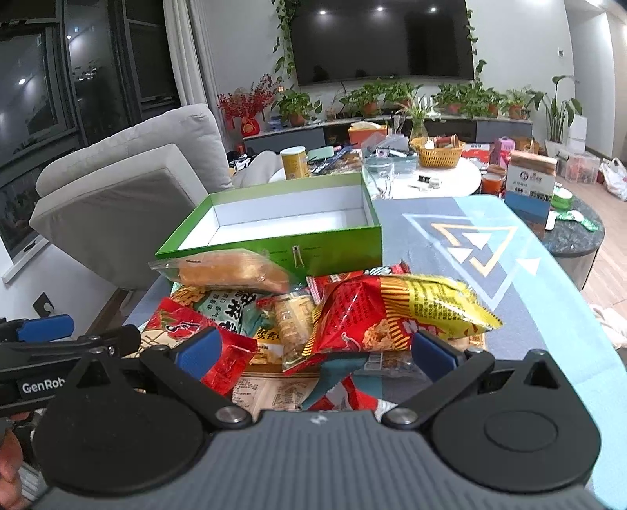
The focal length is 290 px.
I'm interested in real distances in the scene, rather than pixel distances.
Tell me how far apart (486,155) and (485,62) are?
3.115ft

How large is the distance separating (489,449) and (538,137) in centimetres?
328.3

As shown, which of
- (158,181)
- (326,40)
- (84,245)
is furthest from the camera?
(326,40)

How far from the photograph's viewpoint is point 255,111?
2221 millimetres

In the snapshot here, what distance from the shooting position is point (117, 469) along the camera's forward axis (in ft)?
0.103

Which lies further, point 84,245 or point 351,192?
point 84,245

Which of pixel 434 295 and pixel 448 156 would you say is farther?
pixel 448 156

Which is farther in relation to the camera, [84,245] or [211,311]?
[84,245]

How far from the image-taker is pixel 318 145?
7.521 feet

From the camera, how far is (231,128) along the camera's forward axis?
90.83 inches

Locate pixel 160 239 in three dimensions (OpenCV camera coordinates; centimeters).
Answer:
(-38.5, -5.3, 64.4)

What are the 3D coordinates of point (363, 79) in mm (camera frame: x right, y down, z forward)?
(396, -1550, 2111)

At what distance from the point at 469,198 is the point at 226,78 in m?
2.474

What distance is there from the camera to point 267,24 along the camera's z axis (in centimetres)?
185.1

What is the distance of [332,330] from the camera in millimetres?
194

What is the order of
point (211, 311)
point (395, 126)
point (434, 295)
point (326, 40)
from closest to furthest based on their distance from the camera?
point (434, 295) < point (211, 311) < point (395, 126) < point (326, 40)

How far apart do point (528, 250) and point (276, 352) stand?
0.352 meters

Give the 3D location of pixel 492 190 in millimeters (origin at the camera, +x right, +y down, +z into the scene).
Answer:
(558, -226, 783)

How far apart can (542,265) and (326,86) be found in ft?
7.982

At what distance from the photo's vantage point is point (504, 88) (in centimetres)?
198.5

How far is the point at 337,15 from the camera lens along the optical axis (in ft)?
5.864

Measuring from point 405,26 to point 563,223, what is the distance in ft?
7.158

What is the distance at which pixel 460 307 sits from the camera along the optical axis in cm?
17.6
